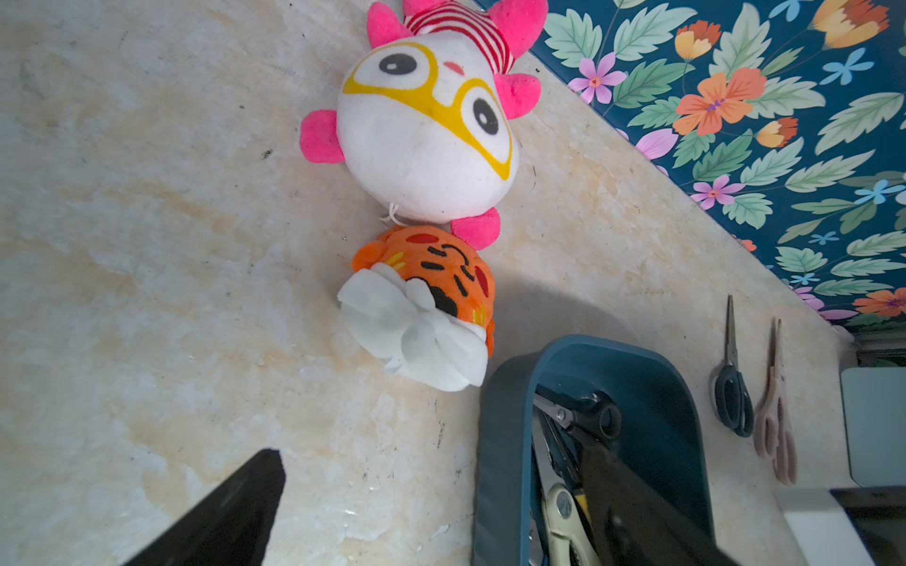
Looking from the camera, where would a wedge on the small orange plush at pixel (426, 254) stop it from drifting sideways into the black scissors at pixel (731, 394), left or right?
right
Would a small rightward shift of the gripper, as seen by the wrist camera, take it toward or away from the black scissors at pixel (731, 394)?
toward
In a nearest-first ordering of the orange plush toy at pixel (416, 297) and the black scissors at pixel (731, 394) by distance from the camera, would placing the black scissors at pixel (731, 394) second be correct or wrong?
correct
